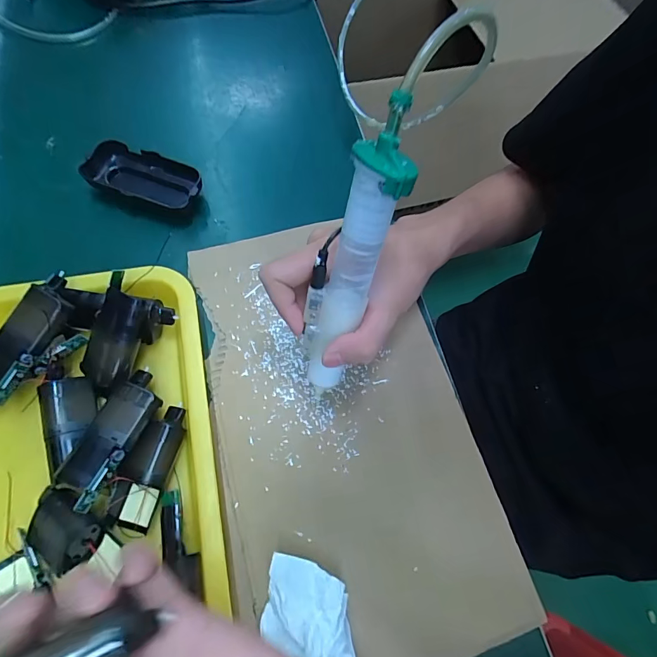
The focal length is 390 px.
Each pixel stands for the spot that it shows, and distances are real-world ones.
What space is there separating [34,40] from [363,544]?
667 mm

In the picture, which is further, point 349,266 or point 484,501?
point 484,501

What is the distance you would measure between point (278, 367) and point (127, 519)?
0.157 meters

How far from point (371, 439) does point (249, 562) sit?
0.126m

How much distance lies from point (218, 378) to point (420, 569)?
0.214m

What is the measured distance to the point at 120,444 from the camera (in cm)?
27.5

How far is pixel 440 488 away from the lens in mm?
311

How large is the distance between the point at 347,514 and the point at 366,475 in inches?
1.28

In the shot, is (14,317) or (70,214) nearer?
(14,317)

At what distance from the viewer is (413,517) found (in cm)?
30.4

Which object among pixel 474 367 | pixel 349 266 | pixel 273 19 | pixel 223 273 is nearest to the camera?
pixel 349 266

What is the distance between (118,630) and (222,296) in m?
0.255

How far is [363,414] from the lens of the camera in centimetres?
33.0

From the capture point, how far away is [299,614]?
0.257 metres

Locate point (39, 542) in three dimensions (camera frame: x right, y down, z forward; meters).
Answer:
(-0.194, 0.144, 0.265)

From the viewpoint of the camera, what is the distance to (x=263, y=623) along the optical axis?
0.878 ft

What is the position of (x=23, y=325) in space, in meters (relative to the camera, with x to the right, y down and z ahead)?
(-0.223, -0.002, 0.289)

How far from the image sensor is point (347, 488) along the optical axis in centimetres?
30.8

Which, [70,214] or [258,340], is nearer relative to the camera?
[258,340]

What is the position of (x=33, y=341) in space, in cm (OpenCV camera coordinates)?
(-21.5, 0.9, 28.8)

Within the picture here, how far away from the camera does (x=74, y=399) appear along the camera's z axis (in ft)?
0.986

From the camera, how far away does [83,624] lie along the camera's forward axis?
15.4 cm

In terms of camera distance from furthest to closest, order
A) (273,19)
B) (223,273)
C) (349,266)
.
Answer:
(273,19), (223,273), (349,266)
